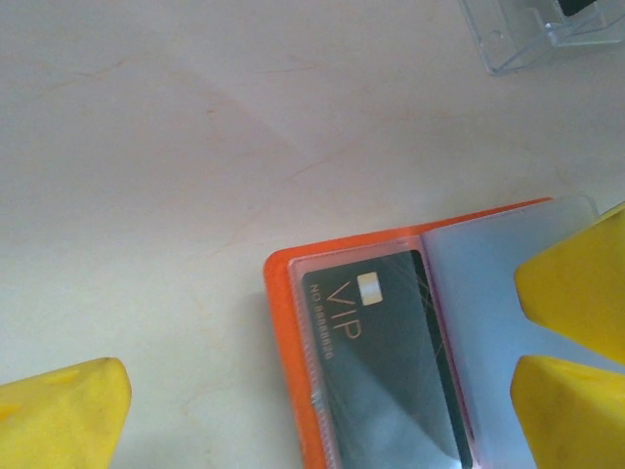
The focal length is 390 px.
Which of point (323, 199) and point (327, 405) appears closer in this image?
point (327, 405)

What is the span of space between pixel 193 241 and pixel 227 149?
1.62 inches

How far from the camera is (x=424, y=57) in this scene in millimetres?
186

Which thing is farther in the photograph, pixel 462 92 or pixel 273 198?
pixel 462 92

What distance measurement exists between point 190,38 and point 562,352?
19.9cm

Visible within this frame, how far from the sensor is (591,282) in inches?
3.16

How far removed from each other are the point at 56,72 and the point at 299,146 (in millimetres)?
104

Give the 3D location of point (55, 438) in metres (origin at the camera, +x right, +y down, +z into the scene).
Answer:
(-0.048, 0.038, 0.070)

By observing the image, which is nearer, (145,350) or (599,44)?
(145,350)

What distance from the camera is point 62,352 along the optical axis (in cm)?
13.8

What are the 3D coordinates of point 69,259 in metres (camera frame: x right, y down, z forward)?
(-0.092, 0.010, 0.144)

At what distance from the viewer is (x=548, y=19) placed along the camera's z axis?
0.598ft

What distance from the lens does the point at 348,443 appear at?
0.12 metres

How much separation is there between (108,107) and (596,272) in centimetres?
17.3

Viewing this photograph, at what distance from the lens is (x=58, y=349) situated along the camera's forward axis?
0.453 ft

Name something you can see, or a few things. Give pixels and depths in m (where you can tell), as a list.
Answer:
- clear plastic rack [527, 39]
- orange cover [288, 371]
- black VIP credit card [391, 362]: 0.130 m

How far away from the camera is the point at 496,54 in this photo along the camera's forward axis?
0.633 ft

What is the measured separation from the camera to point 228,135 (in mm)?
163
